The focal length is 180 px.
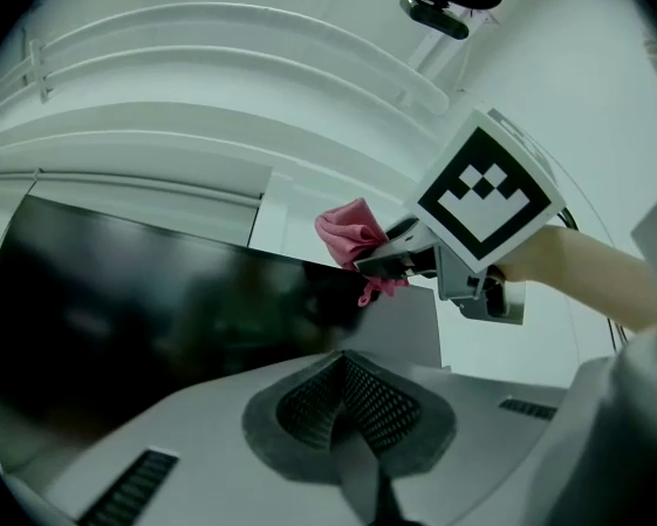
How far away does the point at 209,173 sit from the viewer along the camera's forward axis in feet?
2.188

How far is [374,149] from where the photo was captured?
0.909 metres

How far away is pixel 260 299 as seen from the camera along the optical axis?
15.2 cm

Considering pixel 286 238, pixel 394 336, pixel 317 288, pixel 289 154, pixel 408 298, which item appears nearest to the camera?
pixel 317 288

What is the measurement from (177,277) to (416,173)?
129.2 centimetres

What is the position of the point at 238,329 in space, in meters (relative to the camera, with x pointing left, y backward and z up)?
(0.075, -0.134, -0.055)

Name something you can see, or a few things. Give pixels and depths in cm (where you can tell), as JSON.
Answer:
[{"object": "cloth", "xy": [350, 233], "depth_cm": 17.9}, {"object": "screen", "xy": [139, 313]}]

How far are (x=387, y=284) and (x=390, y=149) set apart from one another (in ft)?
3.886

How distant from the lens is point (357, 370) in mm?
90

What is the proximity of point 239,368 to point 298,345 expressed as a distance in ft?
0.178

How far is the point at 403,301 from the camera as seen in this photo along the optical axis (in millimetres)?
242

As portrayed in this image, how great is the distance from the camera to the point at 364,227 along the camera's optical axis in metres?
0.180

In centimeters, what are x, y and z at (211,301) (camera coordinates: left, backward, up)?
(9.7, -13.0, -3.2)

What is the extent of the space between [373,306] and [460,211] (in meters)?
0.158

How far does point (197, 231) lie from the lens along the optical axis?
0.641 m

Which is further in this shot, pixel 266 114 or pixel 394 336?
pixel 266 114

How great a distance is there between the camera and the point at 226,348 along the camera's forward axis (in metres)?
0.124

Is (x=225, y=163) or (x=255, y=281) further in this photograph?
(x=225, y=163)
